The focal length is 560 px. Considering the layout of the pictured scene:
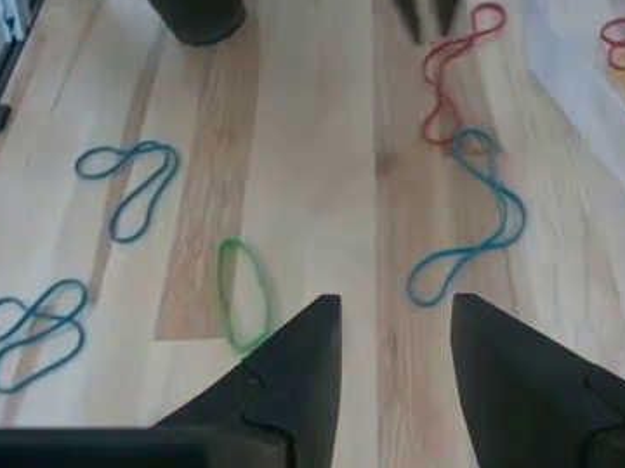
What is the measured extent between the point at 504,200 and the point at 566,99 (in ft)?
0.297

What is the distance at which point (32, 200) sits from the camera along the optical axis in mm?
421

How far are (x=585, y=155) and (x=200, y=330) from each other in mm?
258

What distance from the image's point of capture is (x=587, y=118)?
13.85 inches

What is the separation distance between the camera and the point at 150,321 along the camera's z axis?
34.9cm

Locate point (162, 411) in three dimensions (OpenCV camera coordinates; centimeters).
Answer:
(-8.2, 9.8, 32.0)

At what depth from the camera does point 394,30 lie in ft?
1.407

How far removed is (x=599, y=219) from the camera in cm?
31.7

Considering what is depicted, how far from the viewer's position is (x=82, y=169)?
0.426 m

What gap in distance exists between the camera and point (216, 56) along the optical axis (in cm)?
45.7

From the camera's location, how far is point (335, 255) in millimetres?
344

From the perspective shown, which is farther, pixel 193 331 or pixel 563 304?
pixel 193 331

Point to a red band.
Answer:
(440, 49)

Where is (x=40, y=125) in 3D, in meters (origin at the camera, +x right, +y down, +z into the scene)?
(-0.216, -0.087, 0.460)

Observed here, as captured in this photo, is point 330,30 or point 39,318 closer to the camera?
point 39,318

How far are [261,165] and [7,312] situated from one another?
0.189m

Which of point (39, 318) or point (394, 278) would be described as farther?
point (39, 318)

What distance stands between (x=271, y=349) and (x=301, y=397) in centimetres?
1.5
